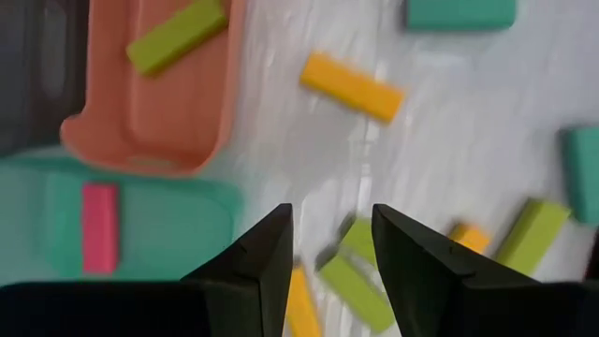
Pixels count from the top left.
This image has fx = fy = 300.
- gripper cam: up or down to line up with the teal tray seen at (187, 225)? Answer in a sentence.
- For the jaws to point directly at the teal tray seen at (187, 225), the camera frame direction is down.
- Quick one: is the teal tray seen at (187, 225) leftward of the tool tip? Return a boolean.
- true
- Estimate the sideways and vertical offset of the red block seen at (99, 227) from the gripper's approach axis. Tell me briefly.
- It's 0.175 m left and 0.077 m down.
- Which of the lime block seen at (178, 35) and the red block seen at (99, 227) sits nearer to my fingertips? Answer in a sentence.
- Of the red block seen at (99, 227) and the lime block seen at (178, 35), the fingertips are closer to the lime block.
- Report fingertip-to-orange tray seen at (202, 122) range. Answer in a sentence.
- The Euclidean distance from the gripper fingertips to the orange tray seen at (202, 122) is 0.175 m.
